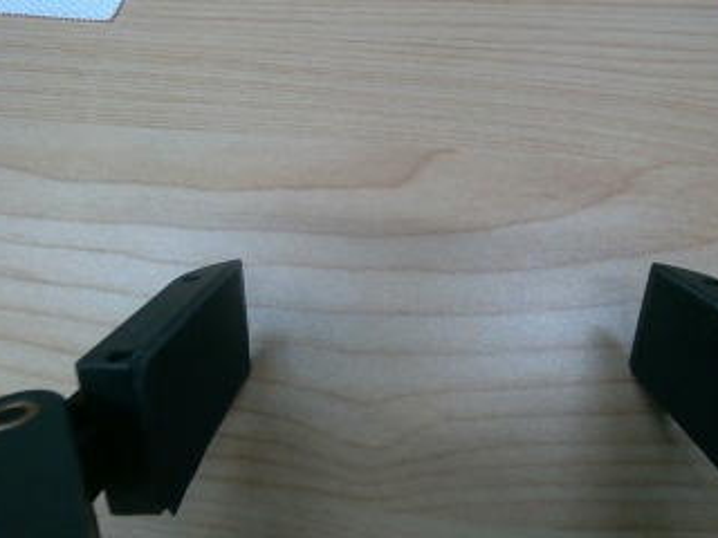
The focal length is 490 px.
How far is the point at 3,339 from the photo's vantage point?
0.352ft

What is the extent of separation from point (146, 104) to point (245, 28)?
0.129 ft

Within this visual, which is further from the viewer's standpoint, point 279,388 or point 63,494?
point 279,388

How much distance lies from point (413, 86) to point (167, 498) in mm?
114

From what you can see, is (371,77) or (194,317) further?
(371,77)

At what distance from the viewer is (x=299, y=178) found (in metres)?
0.122

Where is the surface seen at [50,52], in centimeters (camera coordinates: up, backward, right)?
(6.5, -15.1, -9.2)

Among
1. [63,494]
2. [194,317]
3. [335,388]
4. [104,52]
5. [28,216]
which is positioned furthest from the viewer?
[104,52]

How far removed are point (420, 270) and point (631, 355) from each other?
0.047m

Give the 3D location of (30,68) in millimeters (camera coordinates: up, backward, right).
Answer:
(59, -148, -96)

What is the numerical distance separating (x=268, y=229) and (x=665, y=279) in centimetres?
8.2

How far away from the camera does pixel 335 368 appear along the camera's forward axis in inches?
3.89

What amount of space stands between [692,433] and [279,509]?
0.070m

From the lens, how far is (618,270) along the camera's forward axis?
104 millimetres

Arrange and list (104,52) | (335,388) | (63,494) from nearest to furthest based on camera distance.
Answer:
(63,494) → (335,388) → (104,52)

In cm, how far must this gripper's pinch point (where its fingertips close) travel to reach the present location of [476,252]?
1.5

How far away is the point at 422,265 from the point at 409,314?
0.48 inches

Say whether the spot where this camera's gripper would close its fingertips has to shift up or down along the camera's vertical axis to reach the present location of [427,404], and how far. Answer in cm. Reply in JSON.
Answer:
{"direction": "down", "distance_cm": 2.0}

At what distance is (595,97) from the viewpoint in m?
0.129

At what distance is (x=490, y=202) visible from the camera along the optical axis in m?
0.115

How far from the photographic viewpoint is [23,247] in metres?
0.118

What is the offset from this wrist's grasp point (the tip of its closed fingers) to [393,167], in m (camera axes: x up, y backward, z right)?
(0.032, -0.011, -0.008)

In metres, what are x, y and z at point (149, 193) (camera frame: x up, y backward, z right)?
(0.018, -0.123, -0.051)

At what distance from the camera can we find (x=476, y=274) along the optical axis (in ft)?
0.349

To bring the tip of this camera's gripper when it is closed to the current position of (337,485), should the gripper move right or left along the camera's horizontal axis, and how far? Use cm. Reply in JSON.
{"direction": "left", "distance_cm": 2.0}

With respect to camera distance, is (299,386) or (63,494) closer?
(63,494)

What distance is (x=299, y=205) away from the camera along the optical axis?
11.9 centimetres
